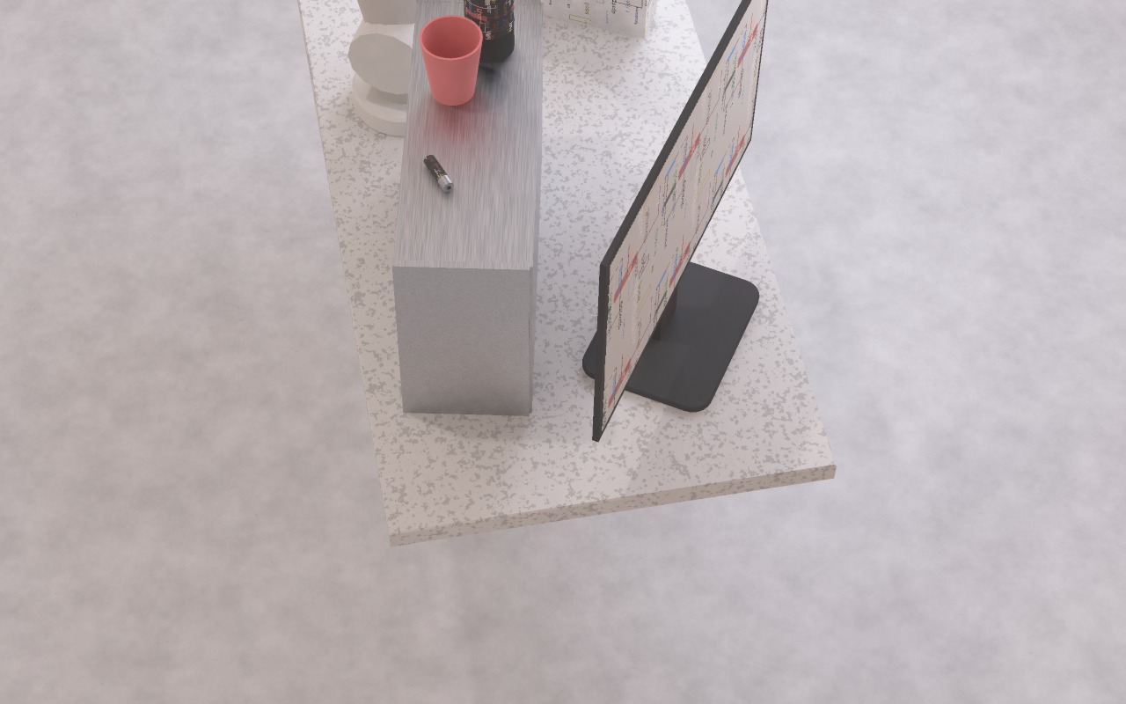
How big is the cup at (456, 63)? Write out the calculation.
Real size ≈ 10.3 cm
Endpoints: (445, 16), (465, 101)
Size in pixels = √((465 − 445)² + (101 − 16)²) = 87 px
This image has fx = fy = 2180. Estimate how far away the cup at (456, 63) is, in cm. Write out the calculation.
Distance from the camera = focal length × real size ÷ size in pixels = 2180 × 10.3 ÷ 87 = 258.1 cm
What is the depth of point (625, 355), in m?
2.505
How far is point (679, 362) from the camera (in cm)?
271.0
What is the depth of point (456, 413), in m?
2.667
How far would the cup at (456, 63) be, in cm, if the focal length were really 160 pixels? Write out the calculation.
Distance from the camera = focal length × real size ÷ size in pixels = 160 × 10.3 ÷ 87 = 18.9 cm
